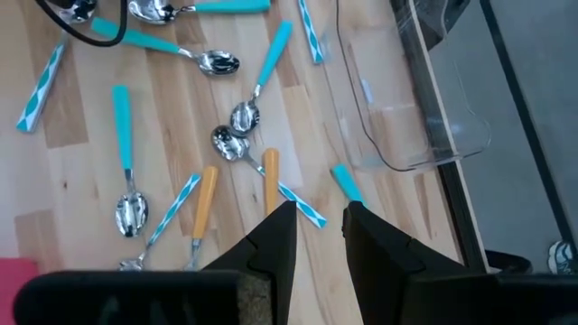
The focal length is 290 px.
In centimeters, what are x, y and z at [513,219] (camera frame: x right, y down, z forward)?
(115.8, 28.8, 152.0)

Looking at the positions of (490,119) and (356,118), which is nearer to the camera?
(356,118)

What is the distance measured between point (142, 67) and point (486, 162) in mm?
1685

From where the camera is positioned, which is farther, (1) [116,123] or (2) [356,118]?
(2) [356,118]

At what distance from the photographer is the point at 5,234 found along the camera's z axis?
336 mm

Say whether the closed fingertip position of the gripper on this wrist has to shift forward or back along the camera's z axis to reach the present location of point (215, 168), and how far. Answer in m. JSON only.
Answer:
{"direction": "forward", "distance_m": 0.285}

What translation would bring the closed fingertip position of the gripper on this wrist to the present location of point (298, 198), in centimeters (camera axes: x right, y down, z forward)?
(-0.2, 2.8, 30.1)

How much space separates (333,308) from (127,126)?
0.37 metres

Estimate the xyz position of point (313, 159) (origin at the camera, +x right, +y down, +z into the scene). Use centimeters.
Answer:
(3.1, -0.8, 43.2)

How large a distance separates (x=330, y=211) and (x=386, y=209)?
3.54 inches

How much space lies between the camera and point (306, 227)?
1.362 feet

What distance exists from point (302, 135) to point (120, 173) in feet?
0.81

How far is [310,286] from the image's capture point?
0.40 metres

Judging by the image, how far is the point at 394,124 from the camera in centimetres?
46.9

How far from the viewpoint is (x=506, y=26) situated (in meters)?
1.72

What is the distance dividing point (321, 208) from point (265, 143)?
0.402 feet

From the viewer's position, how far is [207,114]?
407 millimetres

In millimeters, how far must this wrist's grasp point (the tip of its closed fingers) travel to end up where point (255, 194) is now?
304

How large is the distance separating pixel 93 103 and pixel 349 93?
35.8 cm

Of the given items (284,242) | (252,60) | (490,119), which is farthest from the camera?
(490,119)

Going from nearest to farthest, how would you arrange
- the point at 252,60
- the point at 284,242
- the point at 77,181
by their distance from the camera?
the point at 284,242
the point at 77,181
the point at 252,60

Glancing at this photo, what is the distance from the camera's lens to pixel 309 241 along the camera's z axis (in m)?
0.41

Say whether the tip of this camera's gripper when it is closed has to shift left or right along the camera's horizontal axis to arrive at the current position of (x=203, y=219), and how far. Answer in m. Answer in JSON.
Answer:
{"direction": "left", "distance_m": 0.126}

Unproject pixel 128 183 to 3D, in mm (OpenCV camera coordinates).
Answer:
(-209, 24, 372)

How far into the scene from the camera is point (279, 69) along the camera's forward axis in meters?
0.44

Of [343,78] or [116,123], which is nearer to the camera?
[116,123]

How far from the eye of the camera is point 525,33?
1.74m
